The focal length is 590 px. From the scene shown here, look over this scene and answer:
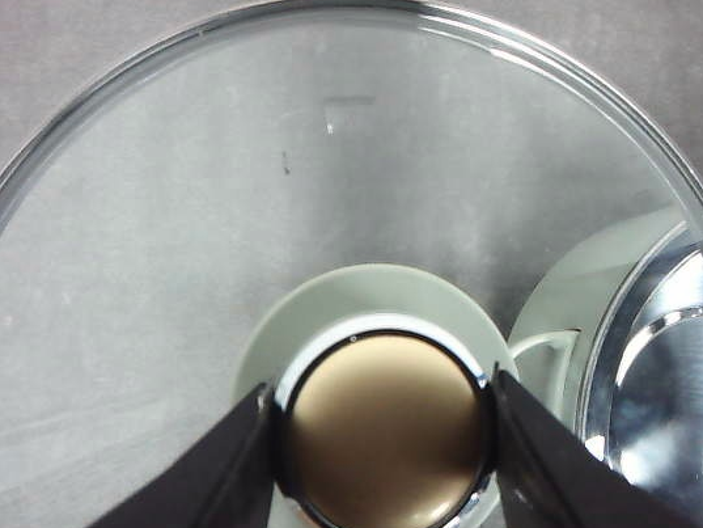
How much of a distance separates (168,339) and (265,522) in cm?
28.0

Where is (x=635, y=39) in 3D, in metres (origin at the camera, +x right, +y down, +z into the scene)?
(0.197, -0.156, 0.400)

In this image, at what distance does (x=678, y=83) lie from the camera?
396 millimetres

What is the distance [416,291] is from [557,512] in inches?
2.45

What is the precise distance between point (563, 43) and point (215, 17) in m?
0.304

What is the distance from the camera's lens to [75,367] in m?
0.374

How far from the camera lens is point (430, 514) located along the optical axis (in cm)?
11.3

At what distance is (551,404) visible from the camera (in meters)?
0.248

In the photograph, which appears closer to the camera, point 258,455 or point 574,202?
point 258,455

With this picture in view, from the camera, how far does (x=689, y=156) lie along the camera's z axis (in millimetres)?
389

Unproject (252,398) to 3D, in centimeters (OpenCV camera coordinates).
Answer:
(-1.9, 2.6, 11.6)

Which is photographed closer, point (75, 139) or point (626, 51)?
point (75, 139)

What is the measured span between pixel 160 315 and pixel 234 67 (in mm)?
169

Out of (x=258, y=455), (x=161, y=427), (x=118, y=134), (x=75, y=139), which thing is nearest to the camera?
(x=258, y=455)

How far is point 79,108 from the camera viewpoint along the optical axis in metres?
0.170

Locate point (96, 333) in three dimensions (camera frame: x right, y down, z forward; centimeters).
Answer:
(-15.5, 4.2, 37.7)

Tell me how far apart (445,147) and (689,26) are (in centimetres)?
19.5

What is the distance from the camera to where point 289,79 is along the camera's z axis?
39.9 centimetres

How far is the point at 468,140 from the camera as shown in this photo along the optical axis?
39.3cm

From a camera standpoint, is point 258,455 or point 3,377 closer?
point 258,455

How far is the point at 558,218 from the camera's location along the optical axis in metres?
0.386

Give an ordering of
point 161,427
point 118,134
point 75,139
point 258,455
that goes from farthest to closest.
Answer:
point 118,134 → point 161,427 → point 75,139 → point 258,455

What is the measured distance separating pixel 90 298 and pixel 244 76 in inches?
6.74
